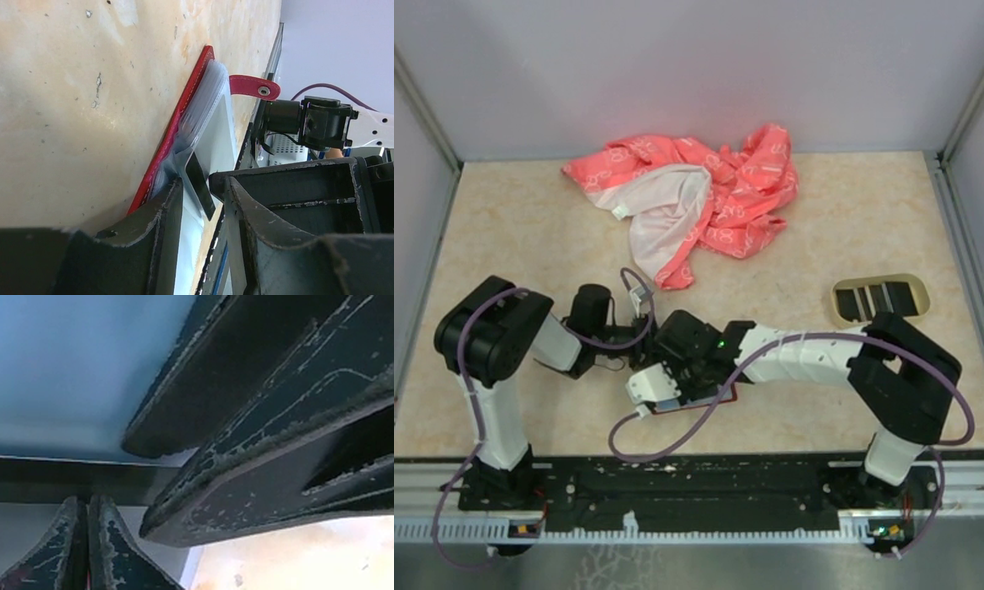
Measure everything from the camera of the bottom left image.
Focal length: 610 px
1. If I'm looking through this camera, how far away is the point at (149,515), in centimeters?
13.7cm.
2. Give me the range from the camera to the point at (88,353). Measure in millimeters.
141mm.
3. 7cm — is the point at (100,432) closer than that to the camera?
No.
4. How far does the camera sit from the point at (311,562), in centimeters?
23.1cm.
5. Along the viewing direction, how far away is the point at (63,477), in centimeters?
14.7cm.
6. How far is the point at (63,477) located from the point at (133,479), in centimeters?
2.0cm.
